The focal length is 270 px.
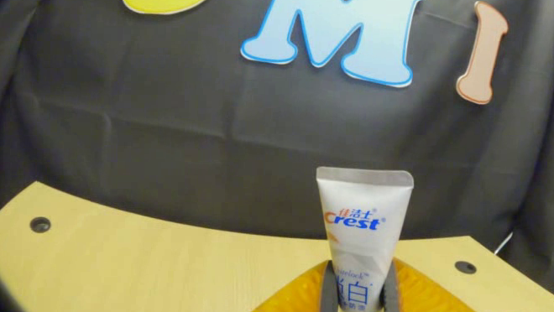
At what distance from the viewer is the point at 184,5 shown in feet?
1.774

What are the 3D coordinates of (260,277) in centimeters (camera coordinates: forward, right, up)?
(41.1, -4.1, -22.7)

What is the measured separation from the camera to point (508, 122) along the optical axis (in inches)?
24.40

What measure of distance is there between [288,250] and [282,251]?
0.012 m

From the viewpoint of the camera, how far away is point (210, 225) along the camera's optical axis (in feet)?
2.181

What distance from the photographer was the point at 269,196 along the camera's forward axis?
0.652 meters

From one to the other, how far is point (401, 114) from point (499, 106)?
1.218 ft

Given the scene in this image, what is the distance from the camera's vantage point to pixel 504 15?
53.2cm

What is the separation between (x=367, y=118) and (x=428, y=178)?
0.875 feet

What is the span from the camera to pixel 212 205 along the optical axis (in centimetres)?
65.4

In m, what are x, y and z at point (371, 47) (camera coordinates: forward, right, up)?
(0.567, 0.211, 0.299)

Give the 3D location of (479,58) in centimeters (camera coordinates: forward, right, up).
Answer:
(55.6, 55.6, 32.8)

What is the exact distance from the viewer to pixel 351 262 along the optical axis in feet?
0.344

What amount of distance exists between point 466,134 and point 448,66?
9.20 inches

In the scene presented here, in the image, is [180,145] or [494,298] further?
[180,145]

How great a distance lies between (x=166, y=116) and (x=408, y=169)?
62.9 cm

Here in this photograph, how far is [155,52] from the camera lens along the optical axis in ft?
1.853

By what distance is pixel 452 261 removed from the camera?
471mm

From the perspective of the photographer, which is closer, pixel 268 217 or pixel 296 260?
pixel 296 260

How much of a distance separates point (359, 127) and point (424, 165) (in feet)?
0.737
